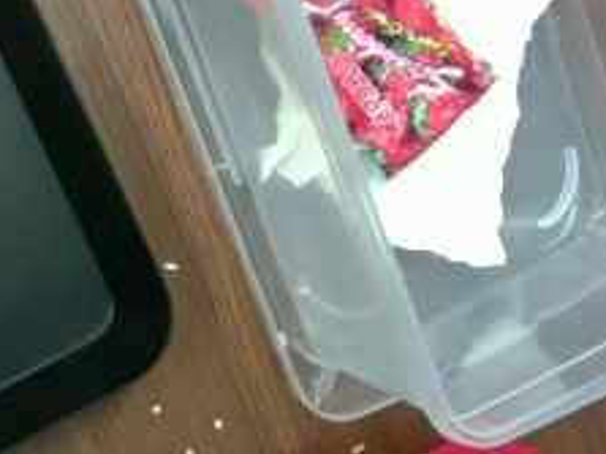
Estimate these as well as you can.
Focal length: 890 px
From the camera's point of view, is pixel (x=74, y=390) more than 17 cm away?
yes

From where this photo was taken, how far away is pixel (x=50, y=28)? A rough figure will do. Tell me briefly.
Pixel (x=50, y=28) has a depth from the camera of 32 cm.

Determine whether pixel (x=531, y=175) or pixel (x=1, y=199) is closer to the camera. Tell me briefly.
Between pixel (x=531, y=175) and pixel (x=1, y=199), the lens is nearest to pixel (x=1, y=199).

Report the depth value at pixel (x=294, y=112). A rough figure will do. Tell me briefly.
The distance from the camera to pixel (x=294, y=112) is 34 cm.

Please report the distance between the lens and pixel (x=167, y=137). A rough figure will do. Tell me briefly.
From the viewpoint of this photo, pixel (x=167, y=137) is 35 cm away.

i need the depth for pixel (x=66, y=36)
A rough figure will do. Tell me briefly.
Pixel (x=66, y=36) is at a depth of 33 cm.

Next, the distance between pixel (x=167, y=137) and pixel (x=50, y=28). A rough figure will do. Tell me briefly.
Pixel (x=167, y=137) and pixel (x=50, y=28) are 6 cm apart.

